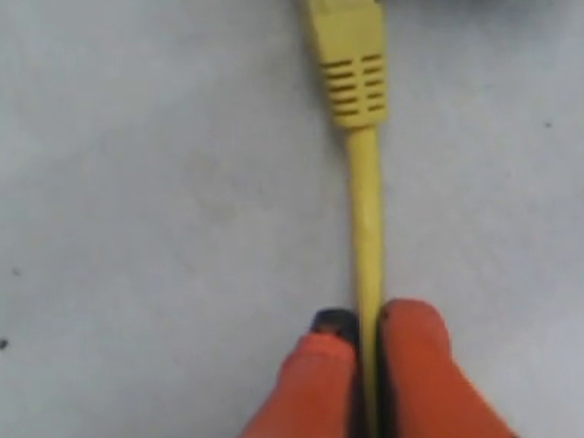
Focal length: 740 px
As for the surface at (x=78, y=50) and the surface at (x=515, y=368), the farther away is the surface at (x=515, y=368).
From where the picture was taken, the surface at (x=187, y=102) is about 124 millimeters away.
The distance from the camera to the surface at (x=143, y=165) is 125 millimeters.
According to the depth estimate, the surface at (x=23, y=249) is 126 millimeters from the camera.
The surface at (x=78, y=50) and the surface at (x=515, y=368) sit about 98 millimeters from each other.
